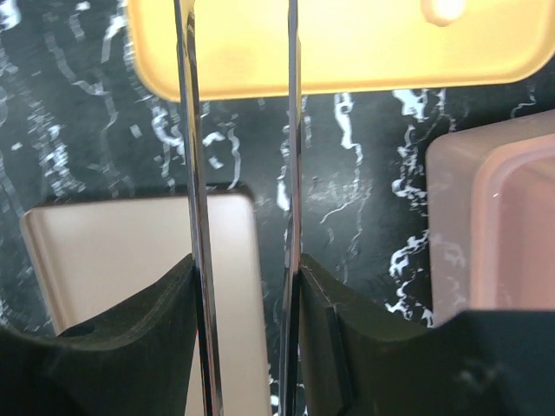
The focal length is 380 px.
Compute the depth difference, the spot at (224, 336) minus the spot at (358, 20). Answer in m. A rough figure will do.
0.10 meters.
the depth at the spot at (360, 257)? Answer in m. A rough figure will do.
0.35 meters.
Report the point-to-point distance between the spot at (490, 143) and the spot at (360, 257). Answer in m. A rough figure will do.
0.15 meters.
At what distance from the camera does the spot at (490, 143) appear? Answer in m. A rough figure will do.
0.25 meters.
